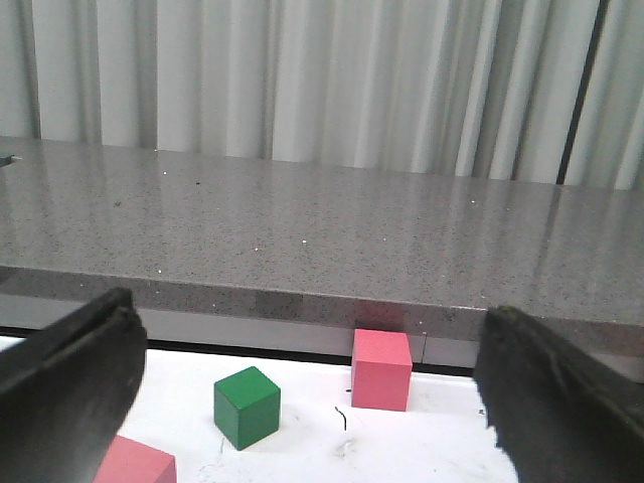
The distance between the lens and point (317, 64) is 1111 millimeters.
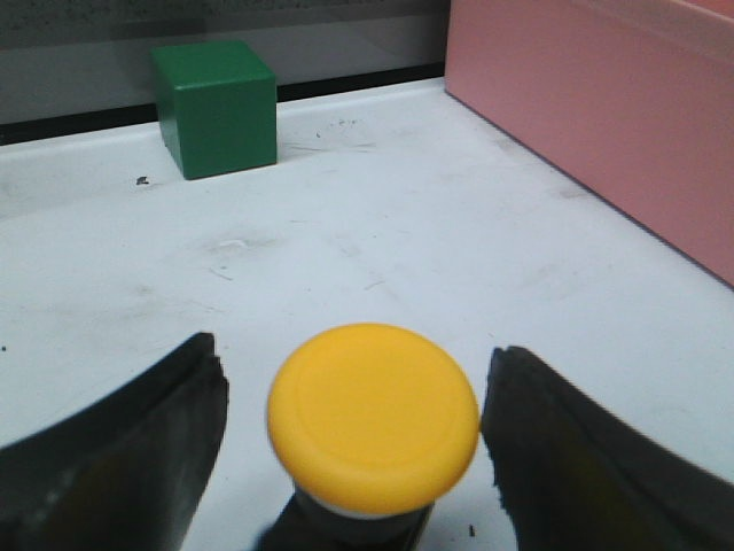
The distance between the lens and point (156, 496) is 85 millimeters.
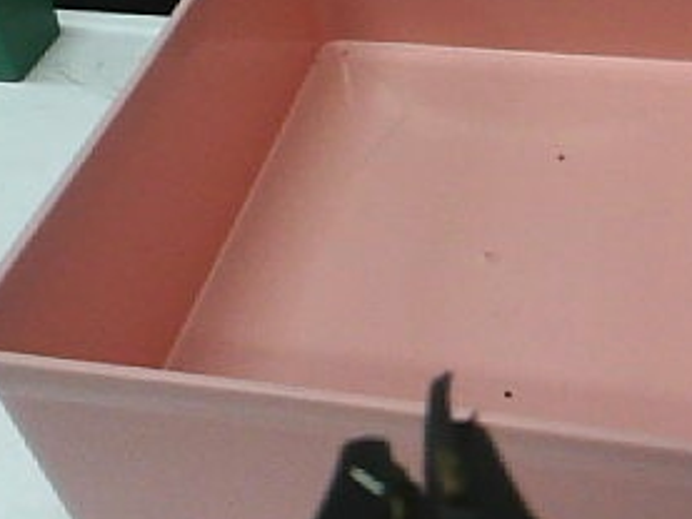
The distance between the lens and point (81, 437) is 354 millimeters.
